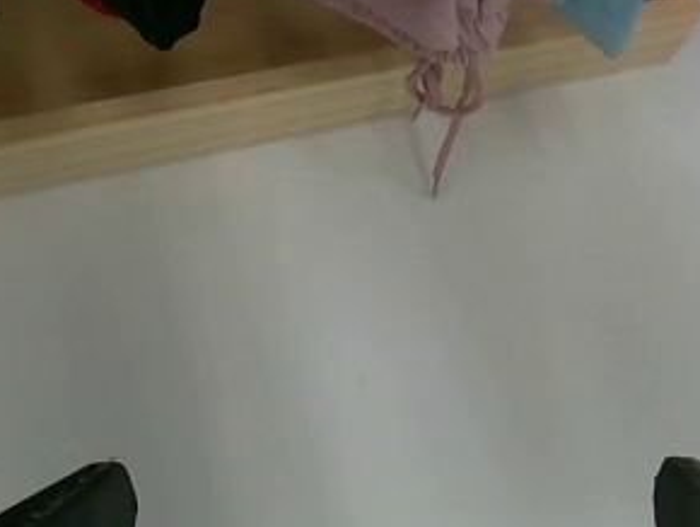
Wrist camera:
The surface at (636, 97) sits 62.3 centimetres from the camera.
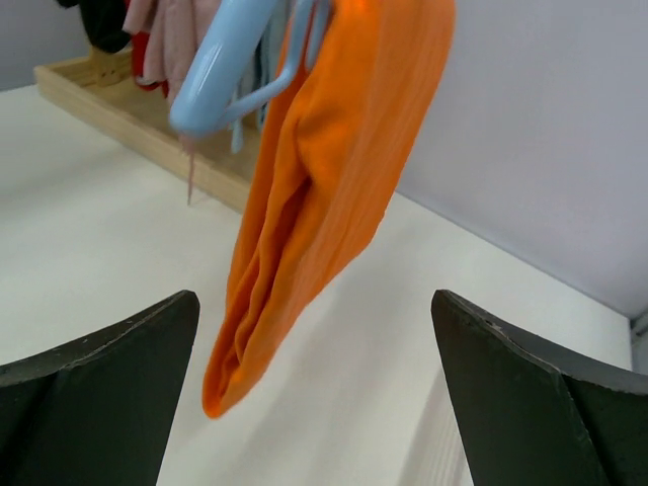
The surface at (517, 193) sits 68.0 centimetres from the camera.
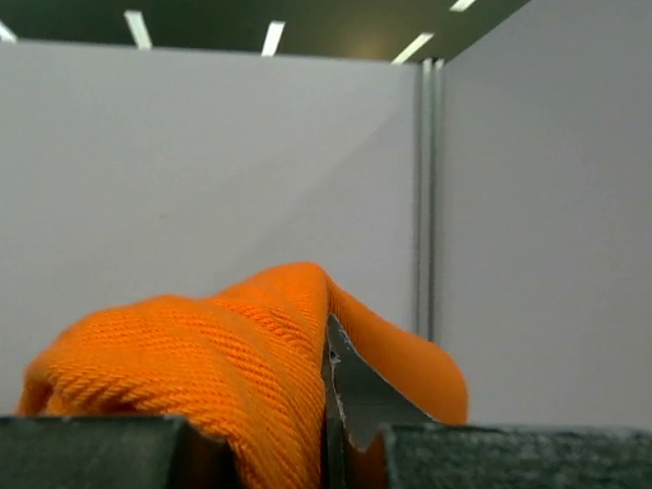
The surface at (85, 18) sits 245.0 centimetres from the camera.
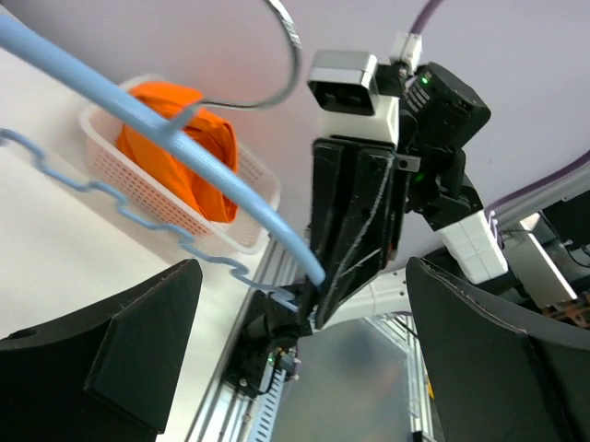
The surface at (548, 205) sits 70.5 centimetres from the camera.
